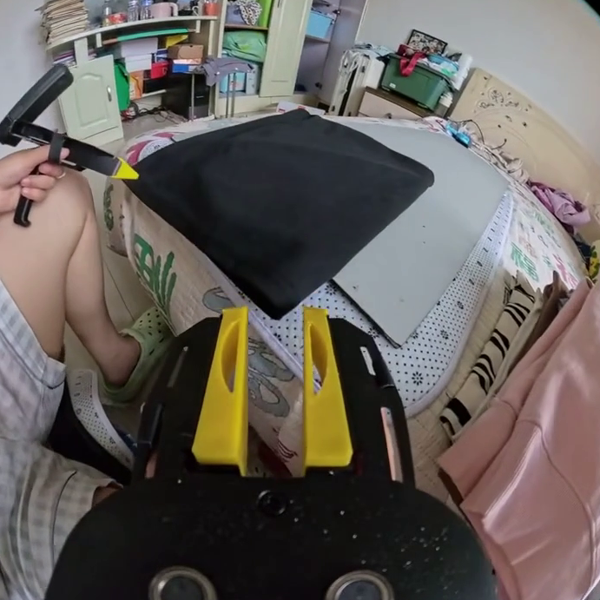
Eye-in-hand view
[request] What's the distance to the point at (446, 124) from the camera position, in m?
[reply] 1.823 m
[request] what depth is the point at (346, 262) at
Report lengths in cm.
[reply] 28.9 cm
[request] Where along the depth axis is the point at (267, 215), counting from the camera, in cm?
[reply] 30.1 cm
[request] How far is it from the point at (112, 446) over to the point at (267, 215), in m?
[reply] 0.503 m
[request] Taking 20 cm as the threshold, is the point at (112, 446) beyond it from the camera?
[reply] Yes
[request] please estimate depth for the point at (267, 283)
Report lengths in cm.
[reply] 25.0 cm
